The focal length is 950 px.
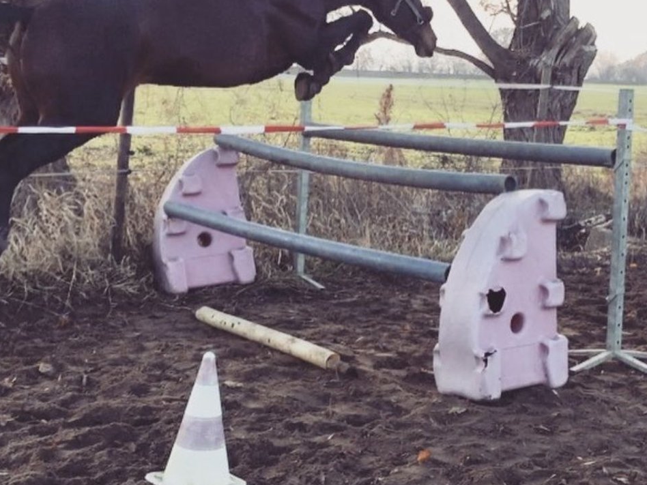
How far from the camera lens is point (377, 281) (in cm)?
625

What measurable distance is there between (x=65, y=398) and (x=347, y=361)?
1.30 metres

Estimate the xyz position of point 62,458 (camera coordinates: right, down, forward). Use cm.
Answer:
(-85, 71, 311)

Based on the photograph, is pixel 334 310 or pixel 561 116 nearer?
pixel 334 310

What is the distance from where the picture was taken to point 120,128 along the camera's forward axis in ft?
13.2

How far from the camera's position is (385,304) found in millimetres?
5652

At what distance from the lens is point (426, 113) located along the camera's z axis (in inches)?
328

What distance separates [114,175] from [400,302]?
2.11 m

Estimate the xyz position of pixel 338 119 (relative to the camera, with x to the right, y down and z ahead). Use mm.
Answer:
(128, -1076, 8333)

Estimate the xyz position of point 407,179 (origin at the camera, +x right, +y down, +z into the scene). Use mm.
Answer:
(377, -283, 4290)

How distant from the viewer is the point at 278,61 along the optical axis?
4664 mm

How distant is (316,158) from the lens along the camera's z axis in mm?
4889

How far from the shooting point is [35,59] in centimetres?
428

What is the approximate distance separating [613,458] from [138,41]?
269 cm

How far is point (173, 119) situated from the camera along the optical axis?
23.9 feet

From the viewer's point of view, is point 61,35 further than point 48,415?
Yes

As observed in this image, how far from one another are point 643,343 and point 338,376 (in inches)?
68.3

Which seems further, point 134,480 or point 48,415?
point 48,415

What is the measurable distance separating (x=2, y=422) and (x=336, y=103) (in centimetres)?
530

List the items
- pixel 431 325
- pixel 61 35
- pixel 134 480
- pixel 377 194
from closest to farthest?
pixel 134 480 < pixel 61 35 < pixel 431 325 < pixel 377 194

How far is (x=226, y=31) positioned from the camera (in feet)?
14.5

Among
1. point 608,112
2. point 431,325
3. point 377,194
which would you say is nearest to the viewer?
point 431,325

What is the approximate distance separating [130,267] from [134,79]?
68.4 inches
